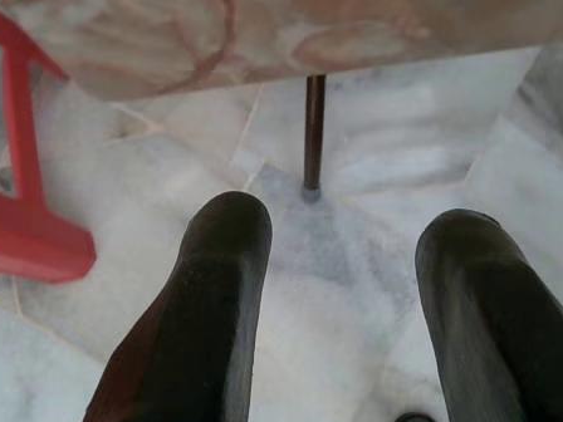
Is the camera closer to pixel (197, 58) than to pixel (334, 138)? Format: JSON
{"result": true}
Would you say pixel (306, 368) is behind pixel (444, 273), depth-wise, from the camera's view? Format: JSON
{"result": true}
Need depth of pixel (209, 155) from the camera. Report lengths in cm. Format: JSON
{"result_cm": 70.9}
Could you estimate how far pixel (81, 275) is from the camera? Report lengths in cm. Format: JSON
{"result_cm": 67.6}
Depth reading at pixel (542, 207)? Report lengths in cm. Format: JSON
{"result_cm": 65.7}
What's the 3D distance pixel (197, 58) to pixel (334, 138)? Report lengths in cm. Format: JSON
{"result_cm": 31.2}
